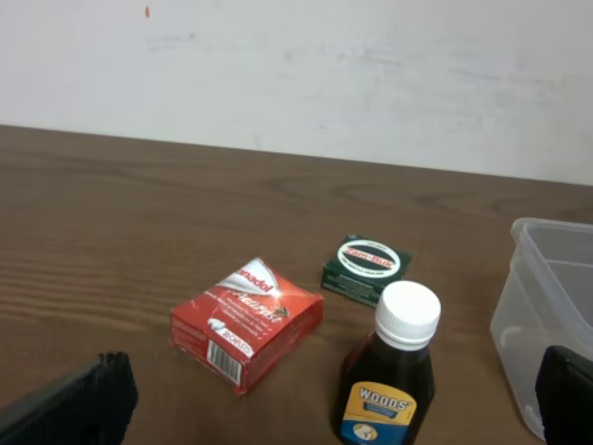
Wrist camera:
1. From this vantage point, how far off is the spot at pixel (391,236)?
By my estimate, the spot at pixel (391,236) is 45.8cm from the camera.
2. Looking at this photo, what's the depth of the spot at pixel (117,361)?
Looking through the camera, the spot at pixel (117,361) is about 9.3cm away.
3. Please identify which of the spot at pixel (209,254) and the spot at pixel (116,425) is nearest the camera.
Of the spot at pixel (116,425) and the spot at pixel (209,254), the one nearer the lens is the spot at pixel (116,425).
4. Please report the distance between the lens and the spot at pixel (106,145).
Looking through the camera, the spot at pixel (106,145) is about 59.9cm away.
5. Depth-wise, how much farther is the spot at pixel (469,175) than the spot at pixel (231,211)?
Along the optical axis, the spot at pixel (469,175) is offset behind the spot at pixel (231,211) by 14.1cm.
